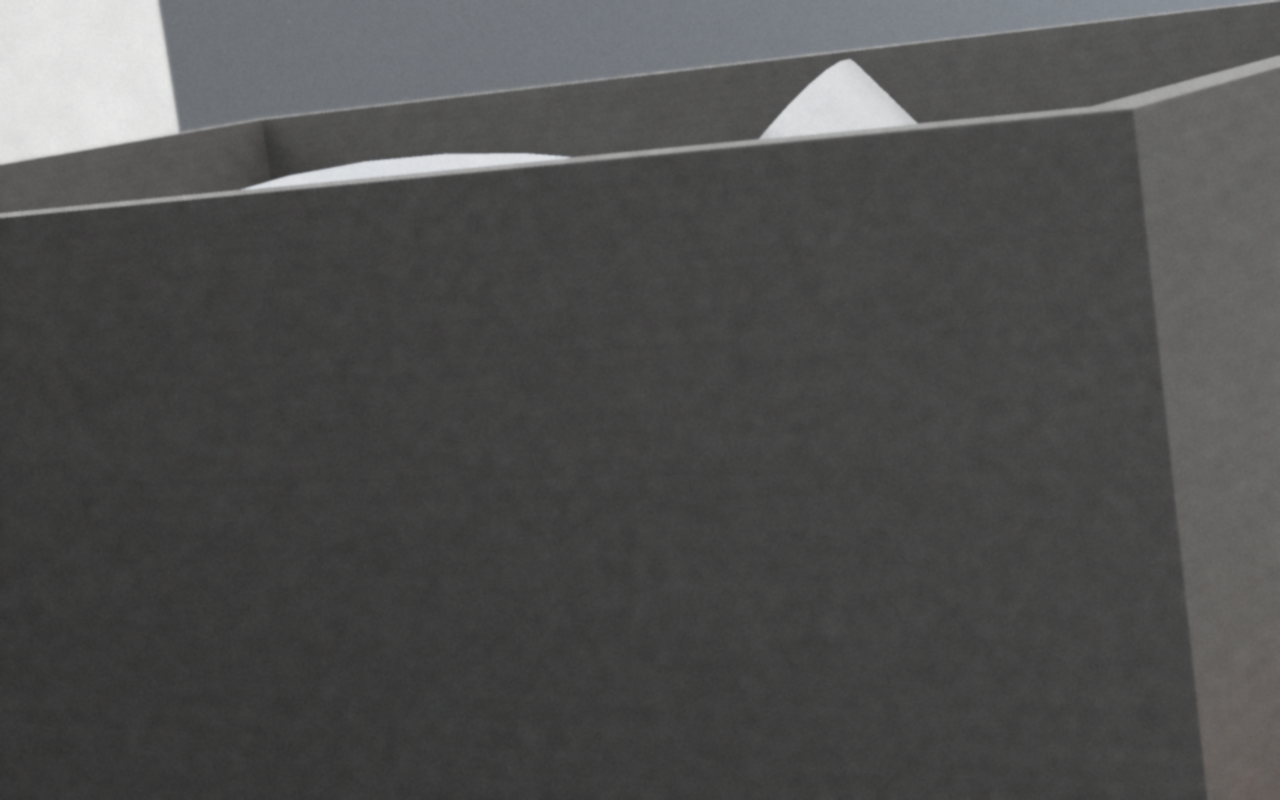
> distance from camera to the spot at pixel x=802, y=489, in cm? Reply in plain English.
Around 35.7 centimeters.
> Can you estimate how far the spot at pixel x=393, y=758 is from the spot at pixel x=1192, y=111, in cm? Reply in plain English.
15.6 centimeters or so.
> Who's closer to the camera, the spot at pixel x=858, y=497 or the spot at pixel x=198, y=319? Reply in plain English.
The spot at pixel x=858, y=497 is closest.
> Which is the far one, the spot at pixel x=1192, y=111 or the spot at pixel x=393, y=758? Reply in plain English.
The spot at pixel x=393, y=758, it's more distant.
> Estimate depth: the spot at pixel x=935, y=422. Use cm. Reply in plain English.
It's 34.4 centimeters away.
> How far from the camera would you say the spot at pixel x=1167, y=783 is, in cm? Reply in plain English.
Its depth is about 33.7 centimeters.
